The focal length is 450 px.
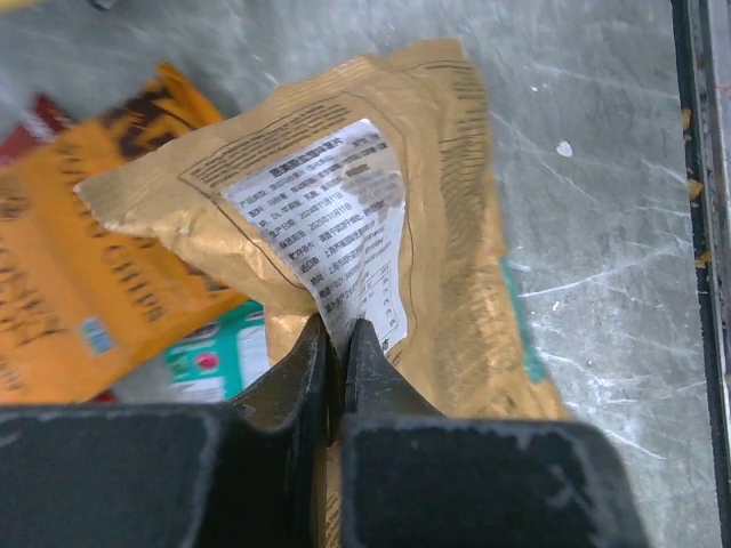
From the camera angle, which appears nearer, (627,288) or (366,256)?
(366,256)

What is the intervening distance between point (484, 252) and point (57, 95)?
332 millimetres

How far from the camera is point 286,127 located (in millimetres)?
144

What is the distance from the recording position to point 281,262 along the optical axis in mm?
116

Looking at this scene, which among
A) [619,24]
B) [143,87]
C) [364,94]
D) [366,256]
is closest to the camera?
[366,256]

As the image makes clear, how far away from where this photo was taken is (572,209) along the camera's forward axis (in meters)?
0.292

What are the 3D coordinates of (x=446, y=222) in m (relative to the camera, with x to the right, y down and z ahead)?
(0.035, -0.023, 0.191)

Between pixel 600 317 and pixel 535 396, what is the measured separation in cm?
6.8

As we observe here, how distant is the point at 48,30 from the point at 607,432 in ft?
1.617

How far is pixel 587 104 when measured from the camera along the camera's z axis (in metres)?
0.287

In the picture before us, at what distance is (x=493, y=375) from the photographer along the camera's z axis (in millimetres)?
281

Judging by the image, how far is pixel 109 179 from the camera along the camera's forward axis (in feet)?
0.427

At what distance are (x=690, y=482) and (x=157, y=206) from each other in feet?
1.177

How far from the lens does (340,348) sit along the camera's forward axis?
116 mm

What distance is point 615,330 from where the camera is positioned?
0.294 metres

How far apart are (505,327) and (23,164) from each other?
0.339 meters

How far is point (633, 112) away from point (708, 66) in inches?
2.04

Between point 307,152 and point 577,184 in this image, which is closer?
point 307,152

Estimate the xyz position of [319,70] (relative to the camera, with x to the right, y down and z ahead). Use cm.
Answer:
(-3.1, -14.2, 30.7)

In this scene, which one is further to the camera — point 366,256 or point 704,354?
point 704,354

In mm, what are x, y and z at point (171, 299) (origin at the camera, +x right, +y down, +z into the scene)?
(-126, 15, 292)

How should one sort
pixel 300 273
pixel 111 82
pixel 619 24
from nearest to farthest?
pixel 300 273 < pixel 619 24 < pixel 111 82

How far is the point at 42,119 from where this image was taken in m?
0.316
